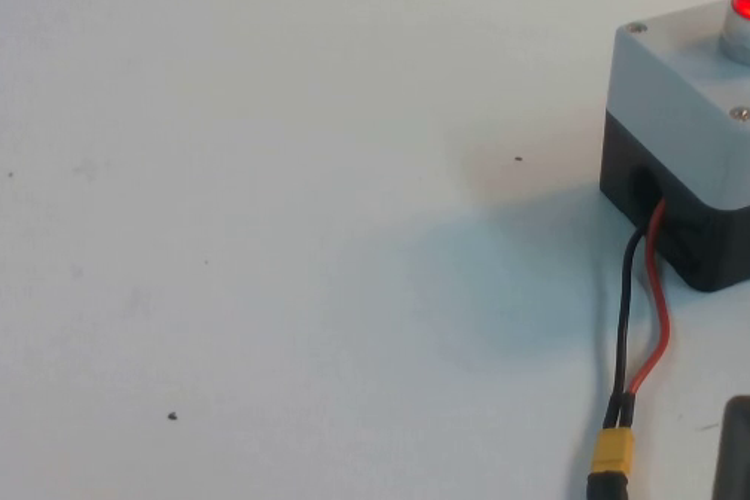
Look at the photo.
Q1. Would cropping away the right half of the photo leave the yellow connector in it?
A1. No

Q2. With the camera held level facing south, which way from centre lies the yellow connector, west or east?
A2. West

